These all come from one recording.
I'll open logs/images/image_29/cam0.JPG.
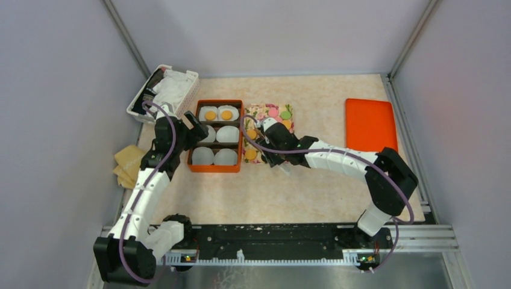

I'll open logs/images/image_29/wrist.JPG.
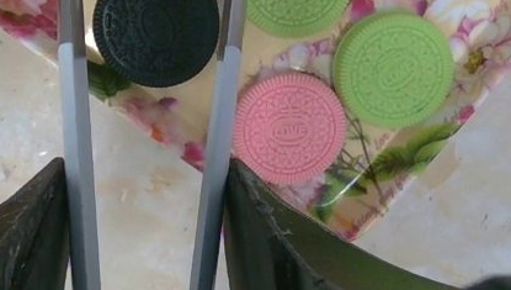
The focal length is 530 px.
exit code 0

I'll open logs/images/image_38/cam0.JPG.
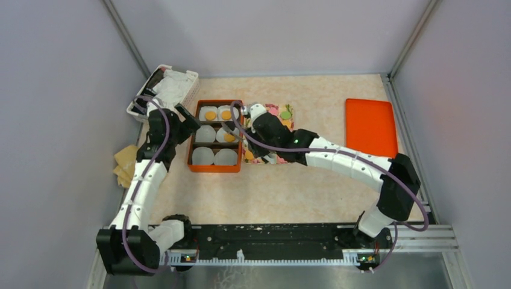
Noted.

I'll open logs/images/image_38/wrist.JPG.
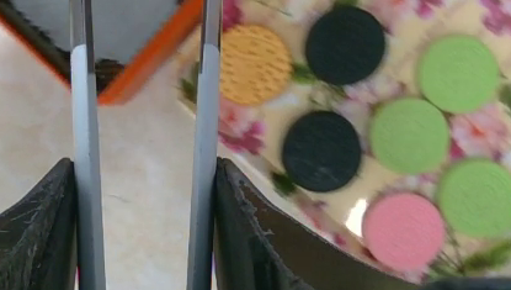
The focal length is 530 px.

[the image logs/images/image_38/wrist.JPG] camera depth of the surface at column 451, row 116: 33.0 cm.
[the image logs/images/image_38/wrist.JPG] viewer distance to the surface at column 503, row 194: 32.8 cm.
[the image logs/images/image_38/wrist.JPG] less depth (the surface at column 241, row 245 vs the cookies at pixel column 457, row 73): The surface at column 241, row 245.
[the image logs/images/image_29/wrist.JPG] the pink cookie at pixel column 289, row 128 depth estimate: 21.1 cm.
